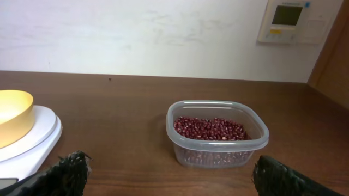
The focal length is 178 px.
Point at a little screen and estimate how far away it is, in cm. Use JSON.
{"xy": [286, 19], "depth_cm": 54.5}
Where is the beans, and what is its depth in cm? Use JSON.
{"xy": [210, 129], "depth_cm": 31.5}
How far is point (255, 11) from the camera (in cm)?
54.1
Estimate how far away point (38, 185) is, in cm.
6.2
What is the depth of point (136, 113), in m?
0.42
